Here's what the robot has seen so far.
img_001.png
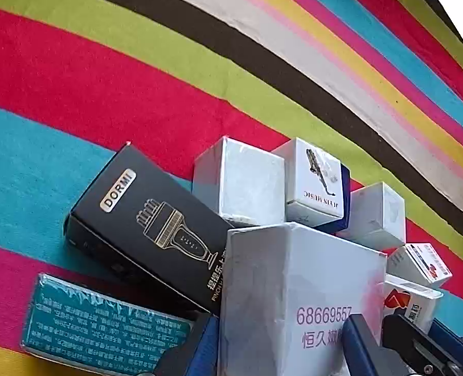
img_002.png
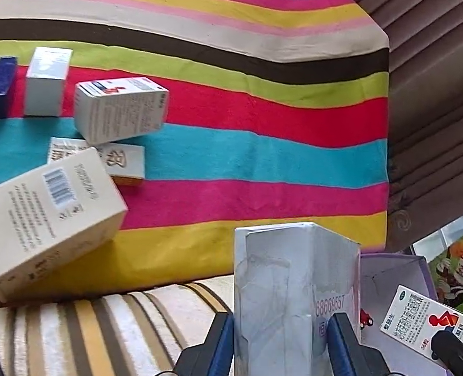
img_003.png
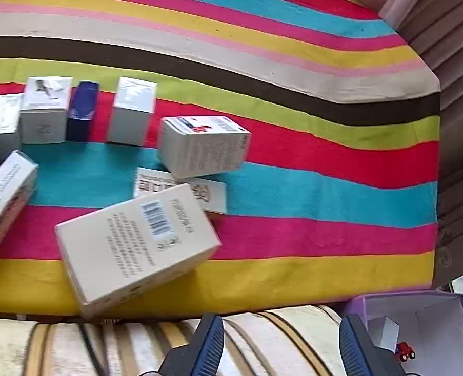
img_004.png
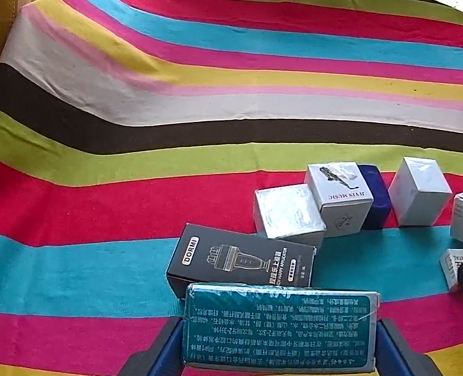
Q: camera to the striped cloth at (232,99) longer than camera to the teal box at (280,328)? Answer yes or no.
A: Yes.
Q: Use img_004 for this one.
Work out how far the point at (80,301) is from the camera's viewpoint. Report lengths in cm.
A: 20.3 cm.
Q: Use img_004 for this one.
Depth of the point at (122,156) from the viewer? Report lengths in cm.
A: 30.9 cm.
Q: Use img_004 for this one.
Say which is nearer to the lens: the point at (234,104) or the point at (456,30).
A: The point at (234,104).
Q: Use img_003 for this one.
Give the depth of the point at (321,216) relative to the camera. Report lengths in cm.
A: 34.0 cm.
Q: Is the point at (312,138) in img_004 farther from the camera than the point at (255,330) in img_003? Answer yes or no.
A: Yes.
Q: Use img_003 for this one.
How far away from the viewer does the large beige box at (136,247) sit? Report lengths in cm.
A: 17.8 cm.
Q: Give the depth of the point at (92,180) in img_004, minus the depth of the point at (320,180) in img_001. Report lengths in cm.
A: 11.3 cm.
